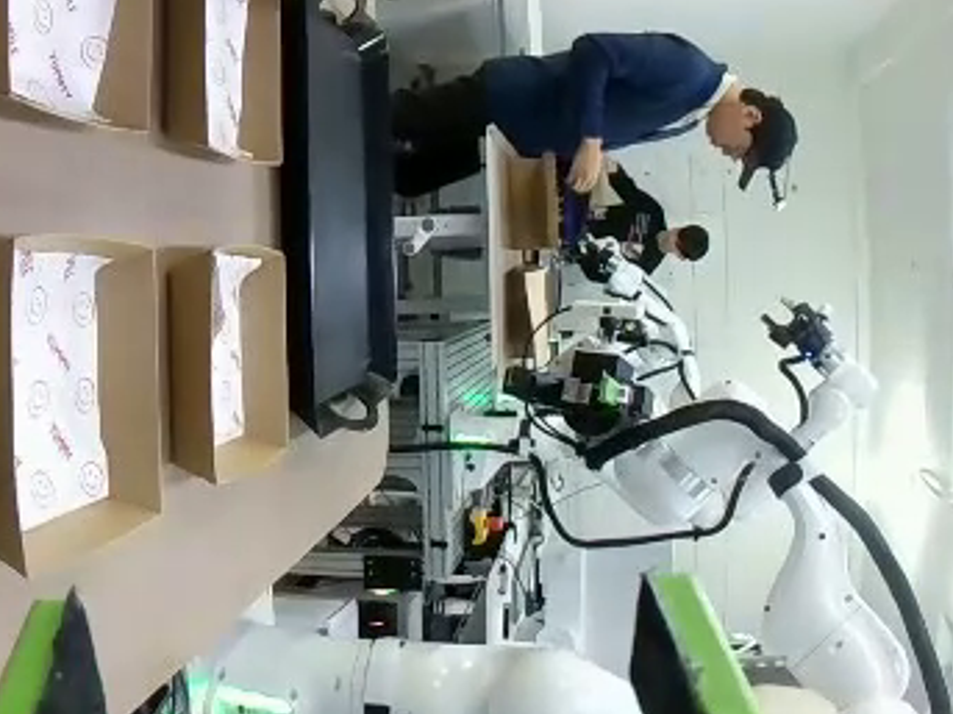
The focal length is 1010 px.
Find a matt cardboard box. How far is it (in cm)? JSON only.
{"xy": [59, 309], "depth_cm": 49.2}
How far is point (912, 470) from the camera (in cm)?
422.2
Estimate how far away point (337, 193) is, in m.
0.889
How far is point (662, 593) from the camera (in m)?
0.123
